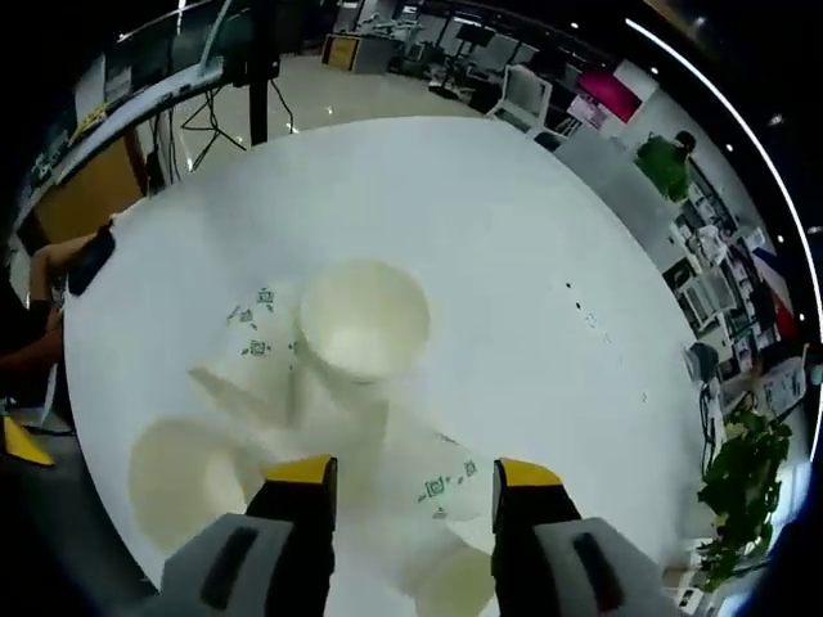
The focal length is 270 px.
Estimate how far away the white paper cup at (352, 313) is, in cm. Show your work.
Actual size ≈ 7.3 cm
Endpoints: (306, 290), (422, 348)
Apparent size = √((422 - 306)² + (348 - 290)²) = 130 px
Depth = focal length × actual size / apparent size = 270 × 7.3 / 130 = 15.2 cm
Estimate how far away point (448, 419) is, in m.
0.218
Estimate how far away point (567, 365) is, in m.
0.283
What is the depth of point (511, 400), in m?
0.242
